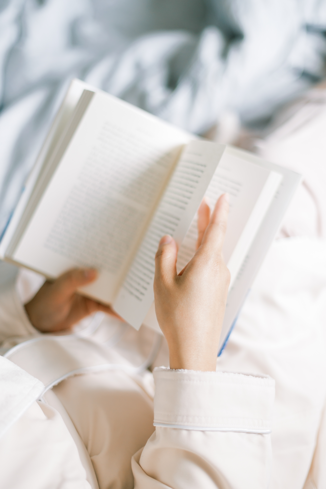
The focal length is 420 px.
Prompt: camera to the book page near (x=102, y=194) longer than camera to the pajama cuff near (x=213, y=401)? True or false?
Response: True.

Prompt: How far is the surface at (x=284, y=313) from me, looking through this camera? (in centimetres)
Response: The surface at (x=284, y=313) sits about 51.8 cm away.

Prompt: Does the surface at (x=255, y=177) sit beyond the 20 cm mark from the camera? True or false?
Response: True.

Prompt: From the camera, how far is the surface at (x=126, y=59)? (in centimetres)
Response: I'd say 64.2 cm.

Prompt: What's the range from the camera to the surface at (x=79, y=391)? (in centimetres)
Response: 43.7 cm or so.

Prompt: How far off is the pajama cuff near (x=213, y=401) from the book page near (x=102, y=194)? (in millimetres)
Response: 262 mm or so.

